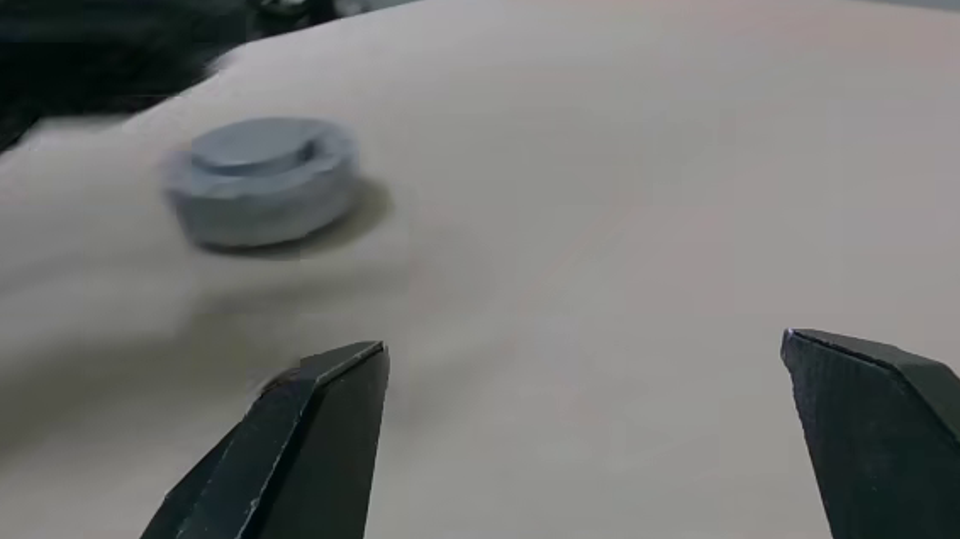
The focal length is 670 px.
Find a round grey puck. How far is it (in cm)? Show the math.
Position in the image: (258, 182)
Edges: (166, 198), (359, 166)
Apparent span = √((359 - 166)² + (198 - 166)²) = 196 px
True span ≈ 8.6 cm
Depth = focal length × true span / apparent span = 670 × 8.6 / 196 = 29.4 cm
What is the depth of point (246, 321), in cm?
25.9
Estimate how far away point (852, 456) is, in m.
0.083
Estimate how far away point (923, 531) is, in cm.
6.9
